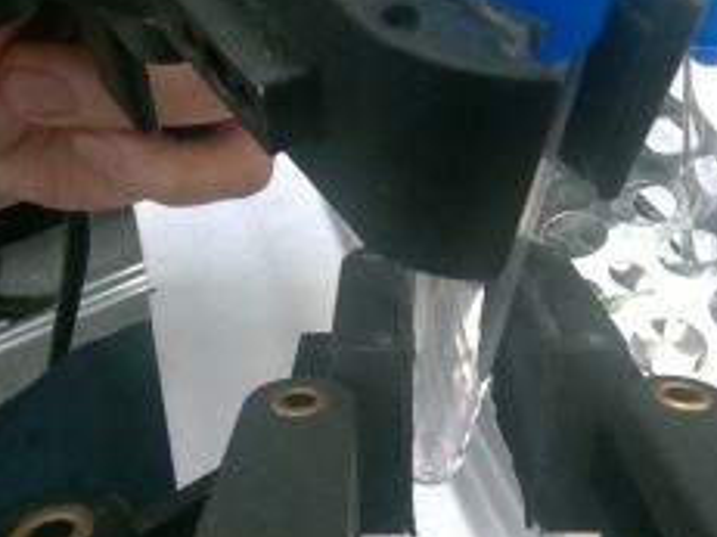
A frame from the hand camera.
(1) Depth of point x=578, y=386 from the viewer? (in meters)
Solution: 0.076
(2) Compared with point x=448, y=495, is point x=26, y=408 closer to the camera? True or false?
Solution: False
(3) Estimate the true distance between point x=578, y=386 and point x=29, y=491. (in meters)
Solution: 0.310
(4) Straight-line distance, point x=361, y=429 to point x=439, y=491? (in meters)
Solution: 0.165
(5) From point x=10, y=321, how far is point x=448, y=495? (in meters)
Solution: 1.347
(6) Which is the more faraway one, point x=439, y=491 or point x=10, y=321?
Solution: point x=10, y=321
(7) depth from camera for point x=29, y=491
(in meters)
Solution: 0.315
